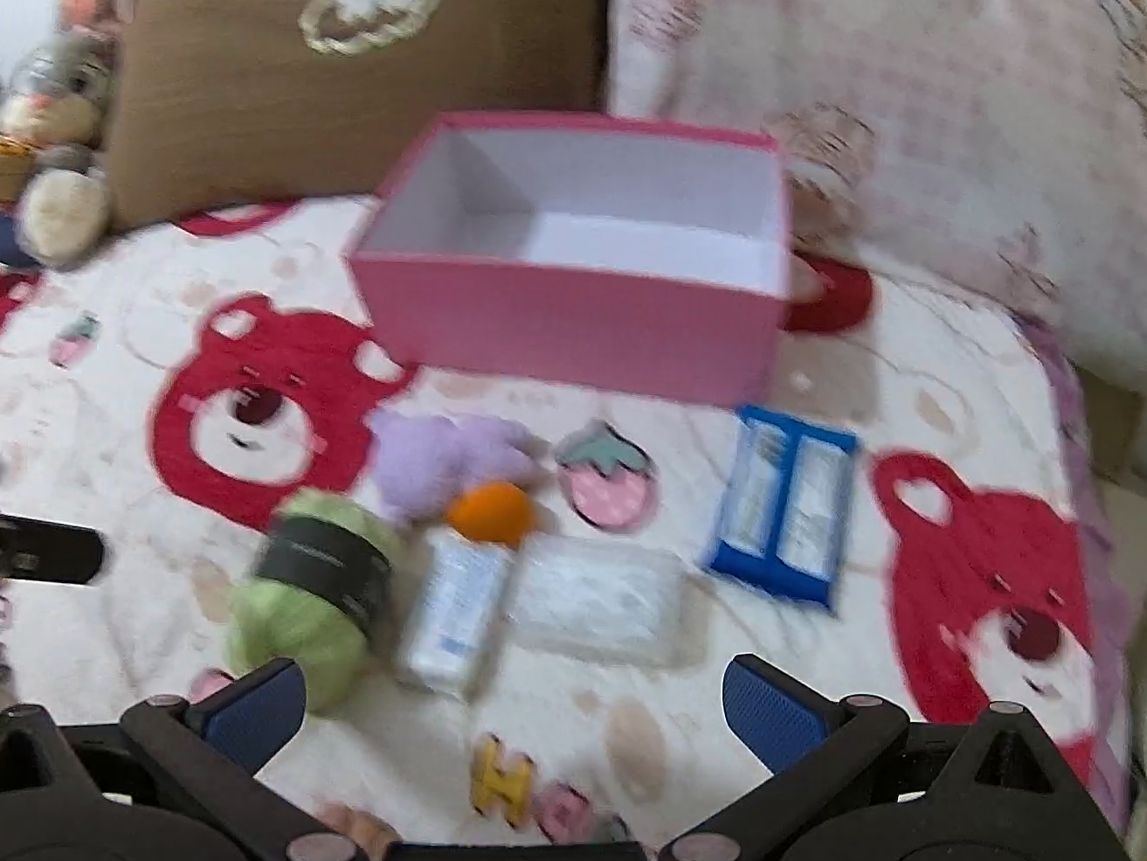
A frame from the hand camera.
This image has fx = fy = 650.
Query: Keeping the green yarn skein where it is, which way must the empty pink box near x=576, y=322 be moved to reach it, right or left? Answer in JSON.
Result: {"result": "left"}
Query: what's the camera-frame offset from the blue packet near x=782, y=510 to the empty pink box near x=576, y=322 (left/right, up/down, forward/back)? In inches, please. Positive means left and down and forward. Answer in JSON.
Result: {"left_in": 4.9, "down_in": -4.8, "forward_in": 1.1}
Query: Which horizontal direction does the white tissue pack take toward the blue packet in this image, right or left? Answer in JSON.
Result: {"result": "right"}
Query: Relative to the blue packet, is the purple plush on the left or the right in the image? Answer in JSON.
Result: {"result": "left"}
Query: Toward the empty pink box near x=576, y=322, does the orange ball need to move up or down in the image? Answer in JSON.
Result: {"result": "up"}
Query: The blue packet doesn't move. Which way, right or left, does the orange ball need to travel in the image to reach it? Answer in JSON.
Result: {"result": "right"}
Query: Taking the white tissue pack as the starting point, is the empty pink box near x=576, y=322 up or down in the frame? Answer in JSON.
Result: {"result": "up"}
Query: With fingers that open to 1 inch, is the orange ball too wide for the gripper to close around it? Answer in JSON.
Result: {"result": true}
